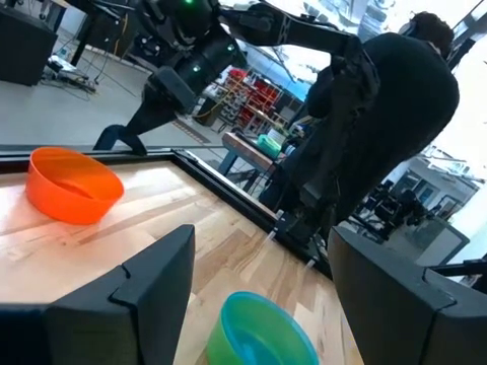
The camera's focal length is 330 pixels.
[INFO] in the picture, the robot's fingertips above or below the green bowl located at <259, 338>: above
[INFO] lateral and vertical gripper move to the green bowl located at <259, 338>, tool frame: right 1.5 centimetres and down 25.4 centimetres
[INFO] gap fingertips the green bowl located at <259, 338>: 33.2 centimetres
